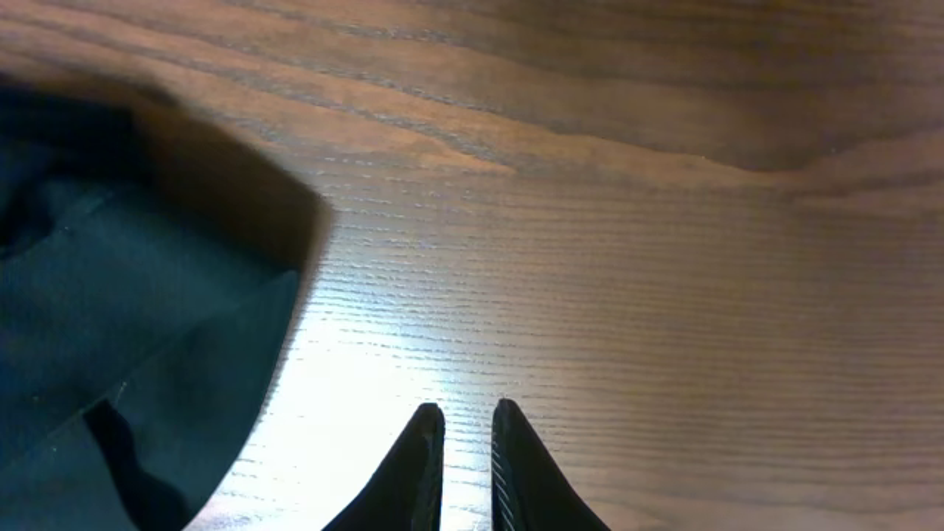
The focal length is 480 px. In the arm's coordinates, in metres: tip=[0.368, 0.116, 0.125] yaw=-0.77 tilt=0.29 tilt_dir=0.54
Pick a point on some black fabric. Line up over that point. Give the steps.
Black fabric: pixel (145, 310)
Where the gripper would land: (447, 295)
Gap right in the picture ≈ -0.121 m
Gap up in the picture ≈ 0.001 m
Picture right, in the arm's axes = (cos(yaw), sin(yaw)) = (cos(-0.77), sin(-0.77)) = (0.718, -0.696)
Picture up, in the arm's axes = (-sin(yaw), cos(yaw)) = (0.696, 0.718)
Move = gap right × picture right + gap up × picture up = -0.121 × (0.718, -0.696) + 0.001 × (0.696, 0.718) = (-0.086, 0.085) m
Goal = tip + move = (0.368, 0.116) + (-0.086, 0.085) = (0.282, 0.201) m
Distance to move = √((-0.086)² + 0.085²) = 0.121 m
Already lined up (within 0.02 m)? 0.121 ≥ 0.02, so no
